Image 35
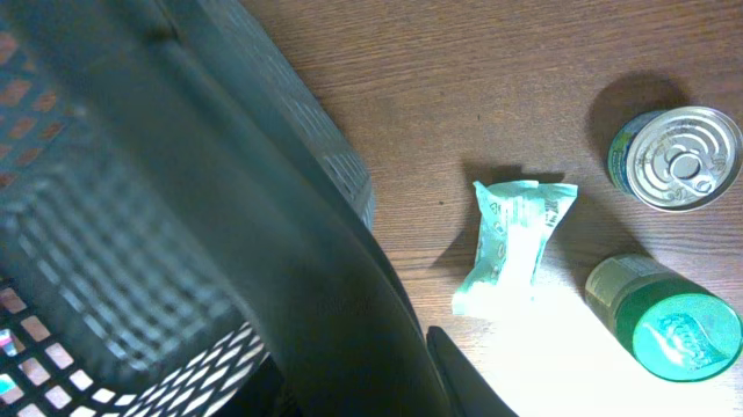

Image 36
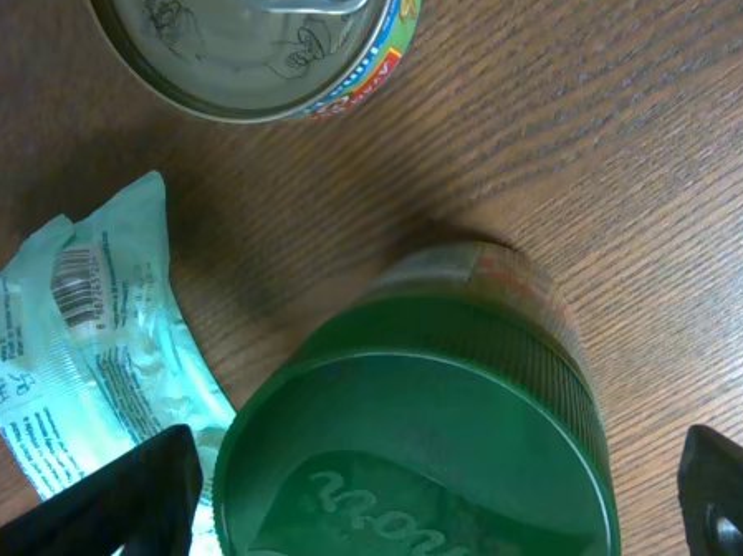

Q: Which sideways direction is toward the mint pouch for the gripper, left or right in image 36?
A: left
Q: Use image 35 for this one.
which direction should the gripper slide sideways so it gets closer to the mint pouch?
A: right
